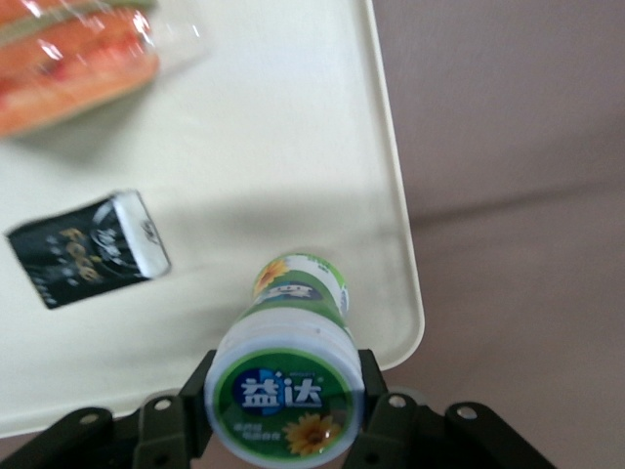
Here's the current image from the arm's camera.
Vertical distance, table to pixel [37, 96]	2.8 inches.
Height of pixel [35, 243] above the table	1.1 inches.
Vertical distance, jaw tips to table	3.9 inches.
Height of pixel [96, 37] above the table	1.3 inches.
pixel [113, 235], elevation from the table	1.1 inches.
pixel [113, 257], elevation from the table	1.1 inches.
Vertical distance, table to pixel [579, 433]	0.0 inches.
